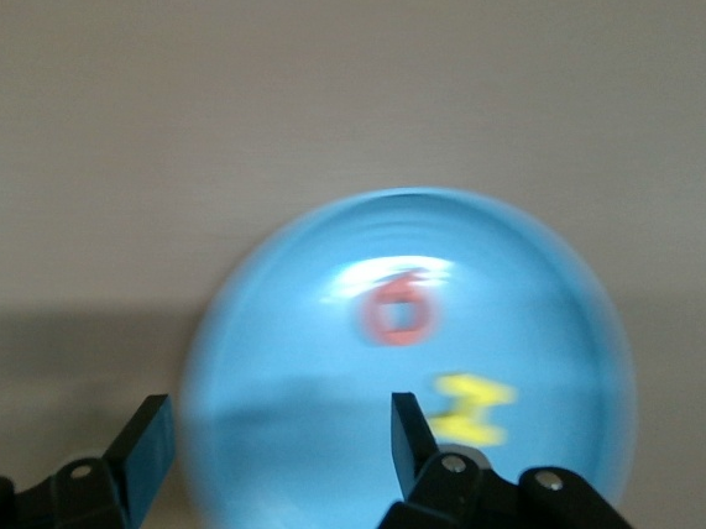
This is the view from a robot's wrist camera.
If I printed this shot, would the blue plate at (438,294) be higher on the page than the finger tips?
Yes.
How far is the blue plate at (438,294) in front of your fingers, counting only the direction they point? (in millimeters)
Looking down the gripper's axis, the fingertips are behind the blue plate by 68mm.
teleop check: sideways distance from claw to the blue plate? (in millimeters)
The left/right displacement of the blue plate relative to the tool tip is 72mm right.
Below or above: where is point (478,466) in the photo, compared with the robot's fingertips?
In the photo, point (478,466) is below the robot's fingertips.
